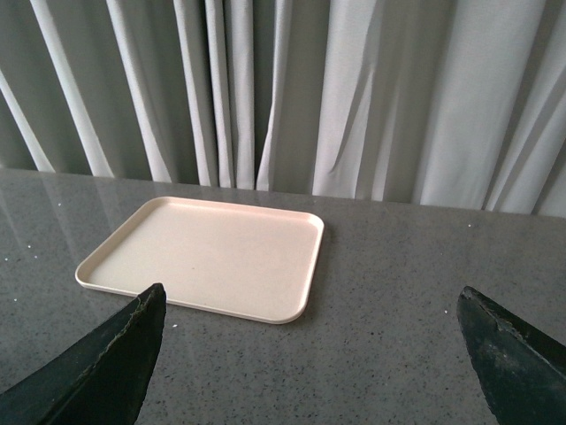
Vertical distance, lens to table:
0.313 meters.
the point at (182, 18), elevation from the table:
0.284 meters.
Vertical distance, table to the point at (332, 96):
0.186 meters.
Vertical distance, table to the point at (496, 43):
0.261 meters.
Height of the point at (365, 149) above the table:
0.104 meters.
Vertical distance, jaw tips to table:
0.240 meters.
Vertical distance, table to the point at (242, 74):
0.210 meters.
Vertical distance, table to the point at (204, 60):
0.225 meters.
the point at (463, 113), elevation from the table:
0.167 meters.
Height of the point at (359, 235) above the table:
0.000 meters.
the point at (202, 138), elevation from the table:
0.100 meters.
